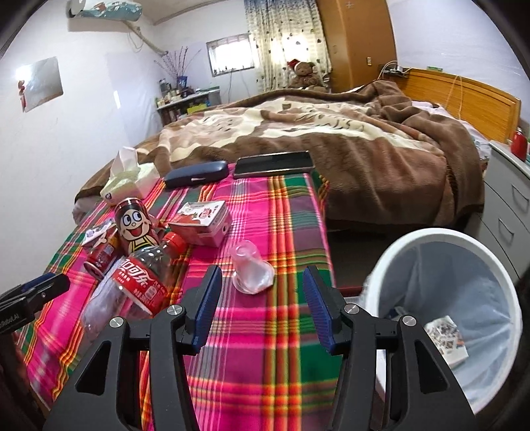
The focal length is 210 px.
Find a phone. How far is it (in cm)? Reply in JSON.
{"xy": [297, 162], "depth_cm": 37.9}
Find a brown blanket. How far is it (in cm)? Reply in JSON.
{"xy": [396, 163], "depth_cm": 50.0}
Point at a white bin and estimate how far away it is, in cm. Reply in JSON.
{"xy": [422, 259], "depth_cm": 20.6}
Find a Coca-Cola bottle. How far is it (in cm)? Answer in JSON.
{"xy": [135, 292], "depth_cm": 15.2}
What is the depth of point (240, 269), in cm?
19.2
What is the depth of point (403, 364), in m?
0.043
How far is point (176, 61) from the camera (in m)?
1.898
